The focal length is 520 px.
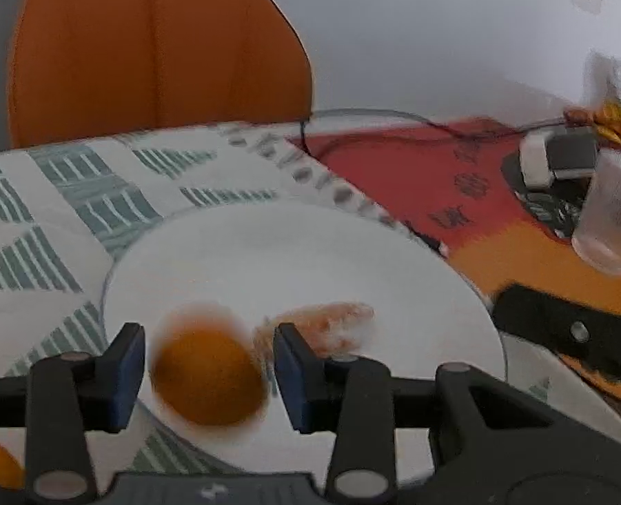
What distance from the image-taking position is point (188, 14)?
0.689 m

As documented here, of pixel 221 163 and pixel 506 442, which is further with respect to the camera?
pixel 221 163

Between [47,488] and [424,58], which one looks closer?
[47,488]

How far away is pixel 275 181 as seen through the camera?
16.68 inches

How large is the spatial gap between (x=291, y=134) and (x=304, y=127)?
1.51 inches

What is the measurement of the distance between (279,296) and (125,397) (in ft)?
0.650

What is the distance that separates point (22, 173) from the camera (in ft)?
1.174

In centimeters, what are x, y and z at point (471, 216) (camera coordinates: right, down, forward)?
(15.4, -3.1, 47.4)

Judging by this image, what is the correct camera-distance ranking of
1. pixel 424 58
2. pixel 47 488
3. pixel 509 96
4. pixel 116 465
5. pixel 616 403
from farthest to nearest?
pixel 424 58
pixel 509 96
pixel 616 403
pixel 116 465
pixel 47 488

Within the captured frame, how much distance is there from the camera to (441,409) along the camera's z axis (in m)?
0.093

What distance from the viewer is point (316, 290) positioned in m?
0.307

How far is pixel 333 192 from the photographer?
0.413 m

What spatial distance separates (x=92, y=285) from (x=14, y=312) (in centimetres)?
5.0

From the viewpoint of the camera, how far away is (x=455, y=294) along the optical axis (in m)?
0.293

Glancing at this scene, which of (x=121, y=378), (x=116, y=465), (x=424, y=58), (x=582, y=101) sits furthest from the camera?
(x=424, y=58)

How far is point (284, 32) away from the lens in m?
0.746

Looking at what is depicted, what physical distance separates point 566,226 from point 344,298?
33.5 cm

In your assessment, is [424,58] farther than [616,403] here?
Yes

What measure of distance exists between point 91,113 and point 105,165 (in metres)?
0.257

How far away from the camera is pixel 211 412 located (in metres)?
0.132

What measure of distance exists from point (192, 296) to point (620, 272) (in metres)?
0.409

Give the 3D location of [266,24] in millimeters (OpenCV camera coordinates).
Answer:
(-59, -350, 735)

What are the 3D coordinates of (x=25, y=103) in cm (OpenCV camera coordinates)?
(-32.4, -17.2, 50.8)
